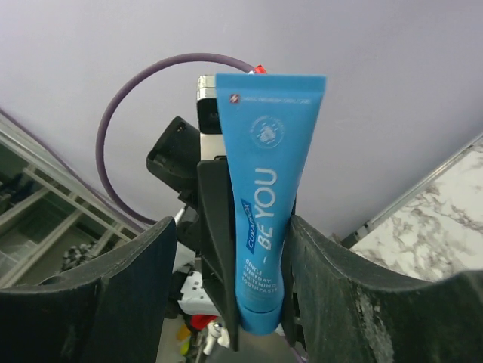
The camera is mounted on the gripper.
You're trying to reach the blue tube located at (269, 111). Move left or right?
a. left
b. right
b

Along the direction of approach, how far does the blue tube lie ahead of the tips?
0.015m

